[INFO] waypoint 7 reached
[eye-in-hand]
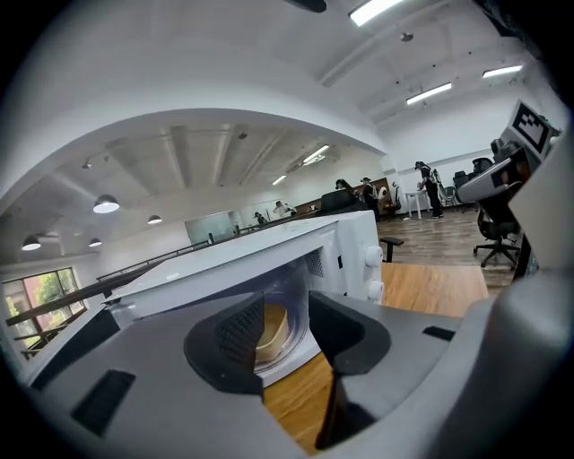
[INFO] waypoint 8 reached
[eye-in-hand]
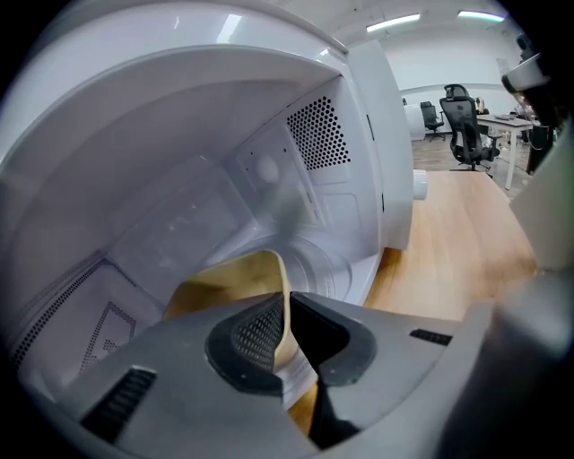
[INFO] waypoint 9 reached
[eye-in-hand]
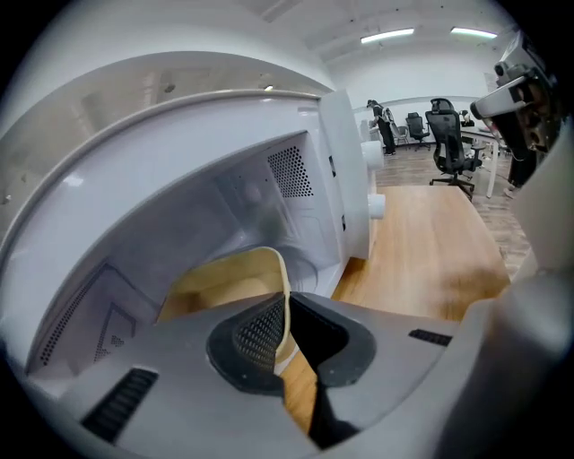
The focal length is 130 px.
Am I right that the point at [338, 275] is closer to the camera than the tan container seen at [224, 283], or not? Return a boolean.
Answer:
False
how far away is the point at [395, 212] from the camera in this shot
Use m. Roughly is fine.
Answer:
0.3 metres
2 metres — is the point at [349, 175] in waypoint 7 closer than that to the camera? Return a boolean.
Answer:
False
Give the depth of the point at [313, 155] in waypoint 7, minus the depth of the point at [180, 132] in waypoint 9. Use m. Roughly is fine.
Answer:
4.2 metres
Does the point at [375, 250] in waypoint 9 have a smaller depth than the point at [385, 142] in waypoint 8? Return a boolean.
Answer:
False
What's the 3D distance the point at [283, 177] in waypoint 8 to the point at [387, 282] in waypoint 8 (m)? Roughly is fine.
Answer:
0.2 metres
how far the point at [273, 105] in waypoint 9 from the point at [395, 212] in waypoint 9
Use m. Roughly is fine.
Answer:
0.4 metres
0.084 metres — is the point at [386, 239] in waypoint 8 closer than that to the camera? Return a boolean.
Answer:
False
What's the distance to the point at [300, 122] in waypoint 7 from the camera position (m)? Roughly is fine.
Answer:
1.5 metres
